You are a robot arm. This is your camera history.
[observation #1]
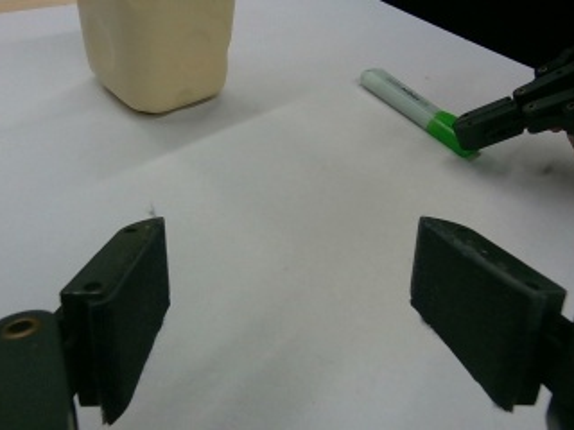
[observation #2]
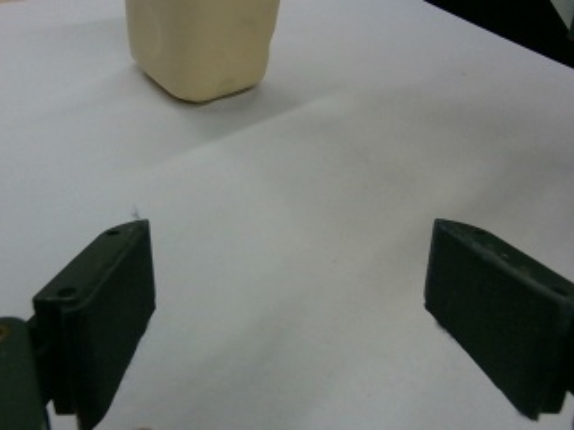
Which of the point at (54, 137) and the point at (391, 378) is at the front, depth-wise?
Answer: point at (391, 378)
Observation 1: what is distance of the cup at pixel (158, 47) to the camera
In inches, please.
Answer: 9.1
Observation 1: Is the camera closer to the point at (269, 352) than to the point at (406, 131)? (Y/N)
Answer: Y
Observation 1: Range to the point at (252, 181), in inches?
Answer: 9.7
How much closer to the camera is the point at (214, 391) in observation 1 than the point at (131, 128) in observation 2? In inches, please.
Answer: 3.5
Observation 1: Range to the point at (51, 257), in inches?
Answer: 7.0
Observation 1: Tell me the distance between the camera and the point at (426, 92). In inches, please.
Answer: 15.1
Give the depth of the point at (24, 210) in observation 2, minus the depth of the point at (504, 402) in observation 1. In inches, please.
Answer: 4.2
